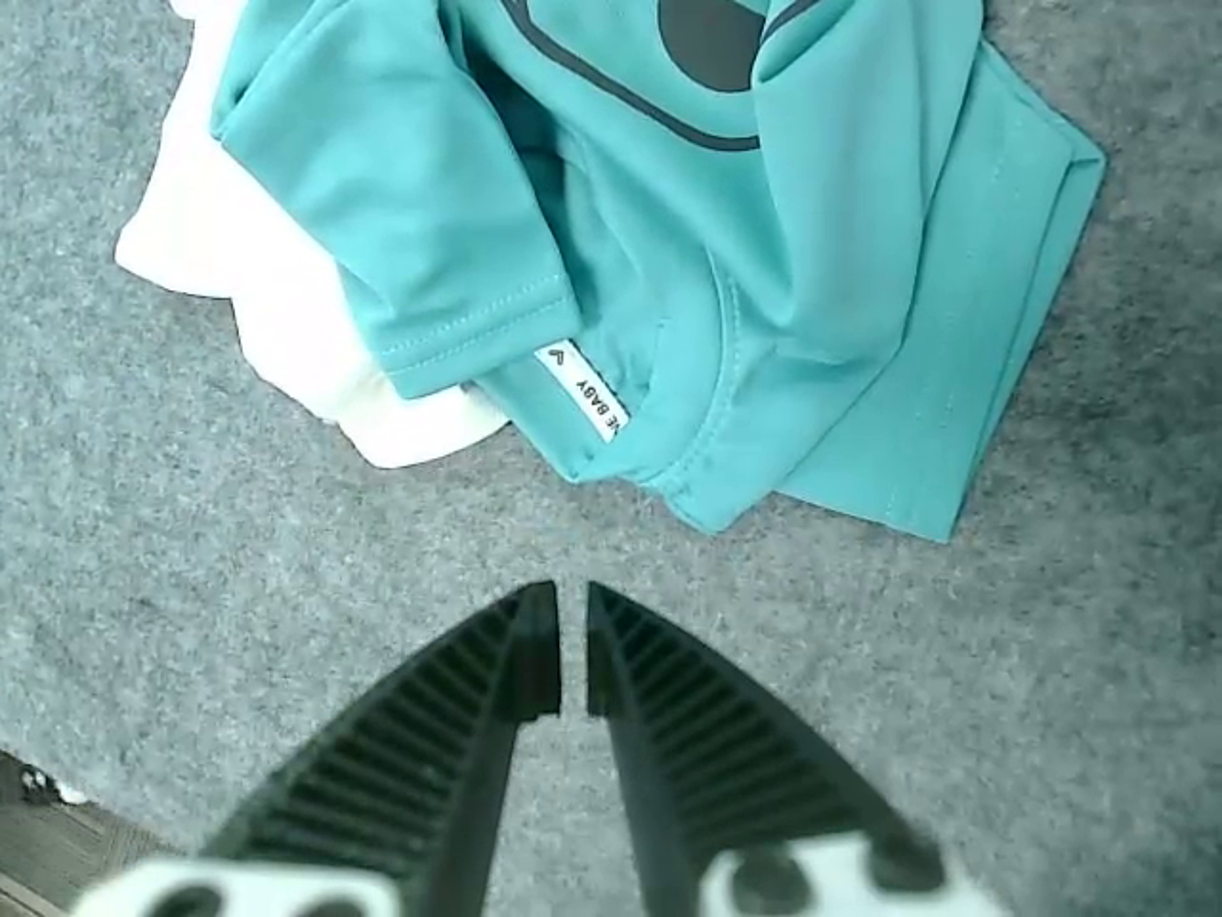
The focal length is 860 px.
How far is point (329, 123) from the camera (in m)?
0.209
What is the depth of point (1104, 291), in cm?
22.7
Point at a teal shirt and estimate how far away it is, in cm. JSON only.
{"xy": [766, 228], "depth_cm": 21.5}
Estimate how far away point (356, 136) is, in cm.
21.0
